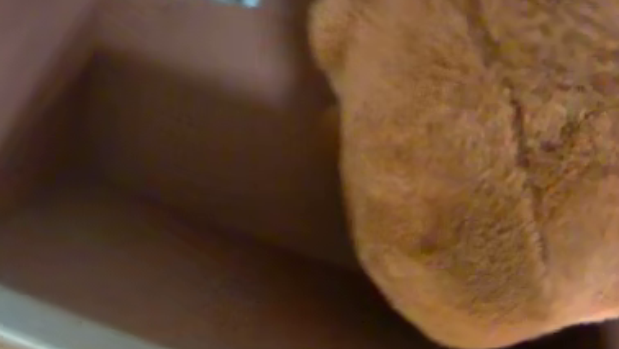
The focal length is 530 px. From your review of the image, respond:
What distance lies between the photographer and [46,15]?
5.95 inches

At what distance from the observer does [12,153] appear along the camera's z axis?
0.149m

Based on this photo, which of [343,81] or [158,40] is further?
[158,40]

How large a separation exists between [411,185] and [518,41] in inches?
1.52

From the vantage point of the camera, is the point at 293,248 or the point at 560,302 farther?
the point at 293,248

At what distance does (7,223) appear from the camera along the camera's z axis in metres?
0.152

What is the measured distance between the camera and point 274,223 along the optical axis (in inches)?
8.10

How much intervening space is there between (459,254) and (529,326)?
0.023 metres

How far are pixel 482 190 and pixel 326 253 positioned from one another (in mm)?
96

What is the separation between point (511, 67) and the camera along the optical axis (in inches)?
4.60

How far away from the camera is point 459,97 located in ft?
0.392

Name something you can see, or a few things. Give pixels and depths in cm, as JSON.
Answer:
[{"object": "brown plush toy", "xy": [511, 148], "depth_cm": 11.6}]

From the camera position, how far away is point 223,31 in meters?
0.184

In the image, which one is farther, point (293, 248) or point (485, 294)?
point (293, 248)

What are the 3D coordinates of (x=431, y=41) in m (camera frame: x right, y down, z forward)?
(0.027, -0.030, 0.125)

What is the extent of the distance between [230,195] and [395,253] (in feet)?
0.282

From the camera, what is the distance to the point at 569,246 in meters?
0.120

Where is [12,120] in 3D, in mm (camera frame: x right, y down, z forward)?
(-85, -16, 145)
